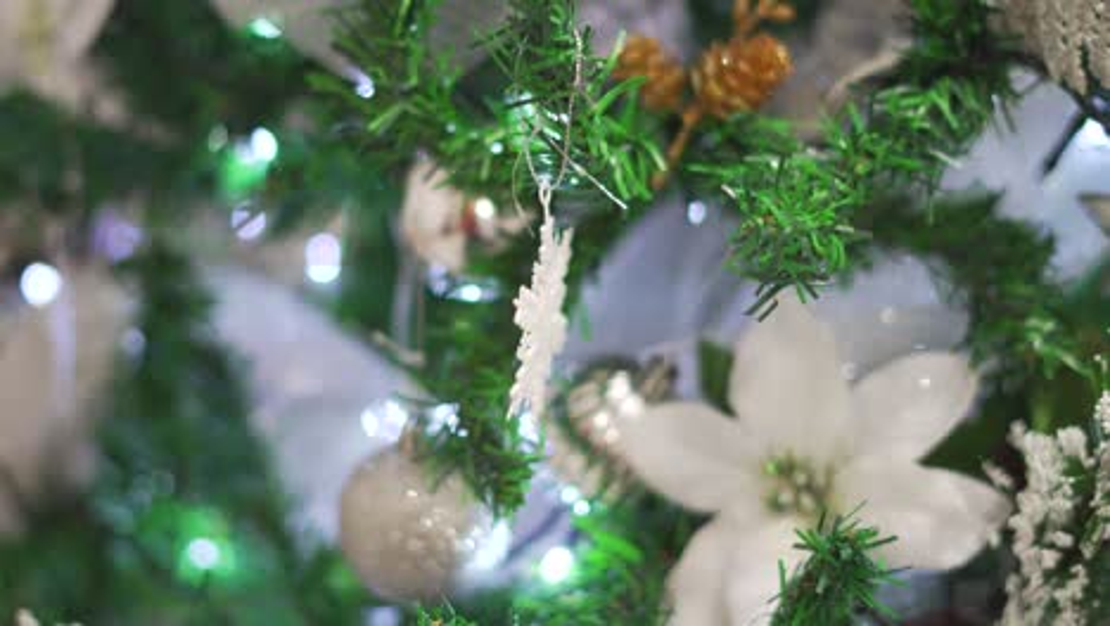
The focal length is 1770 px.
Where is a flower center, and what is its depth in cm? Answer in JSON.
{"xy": [798, 487], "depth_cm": 71.7}
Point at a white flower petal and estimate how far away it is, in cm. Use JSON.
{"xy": [923, 510], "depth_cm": 68.8}
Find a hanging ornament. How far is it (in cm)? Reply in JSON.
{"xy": [541, 318], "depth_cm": 62.9}
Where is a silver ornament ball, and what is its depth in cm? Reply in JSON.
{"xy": [409, 527], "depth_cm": 72.3}
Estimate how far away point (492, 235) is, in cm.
79.9
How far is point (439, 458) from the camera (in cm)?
72.4
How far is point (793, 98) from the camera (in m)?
0.772
